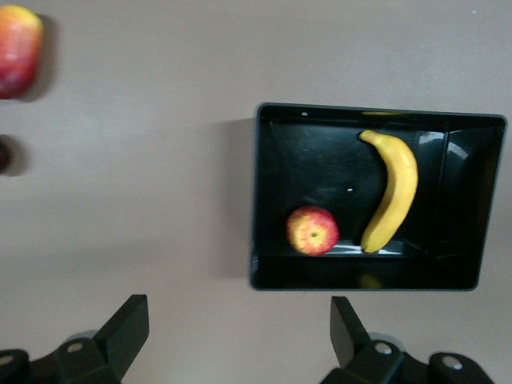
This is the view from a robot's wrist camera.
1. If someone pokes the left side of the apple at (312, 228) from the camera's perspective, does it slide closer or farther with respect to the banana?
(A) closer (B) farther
A
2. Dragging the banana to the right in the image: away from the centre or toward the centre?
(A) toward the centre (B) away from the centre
B
